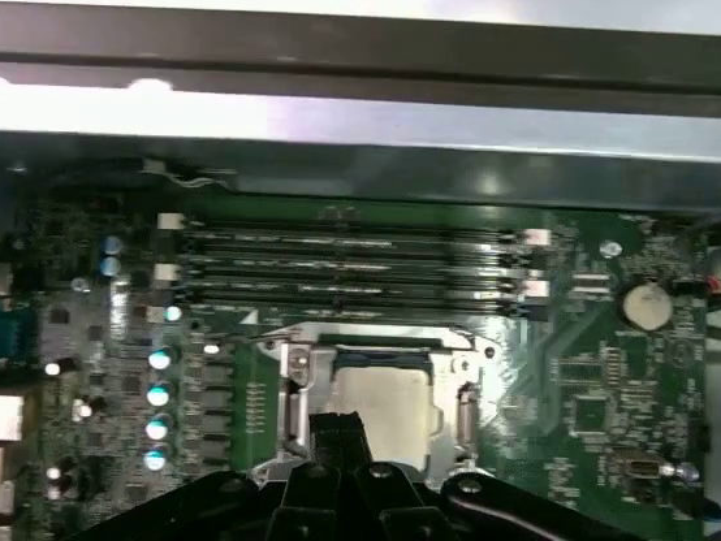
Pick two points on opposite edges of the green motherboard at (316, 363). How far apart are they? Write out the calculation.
Real size ≈ 28.6 cm
Endpoints: (39, 363), (703, 364)
Size in pixels = √((703 − 39)² + (364 − 363)²) = 664 px
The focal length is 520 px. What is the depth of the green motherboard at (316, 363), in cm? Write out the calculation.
Distance from the camera = focal length × real size ÷ size in pixels = 520 × 28.6 ÷ 664 = 22.4 cm
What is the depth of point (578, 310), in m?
0.22
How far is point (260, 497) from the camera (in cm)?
10.5
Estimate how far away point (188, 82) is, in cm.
7.4
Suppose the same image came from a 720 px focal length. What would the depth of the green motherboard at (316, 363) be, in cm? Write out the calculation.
Distance from the camera = focal length × real size ÷ size in pixels = 720 × 28.6 ÷ 664 = 31.0 cm
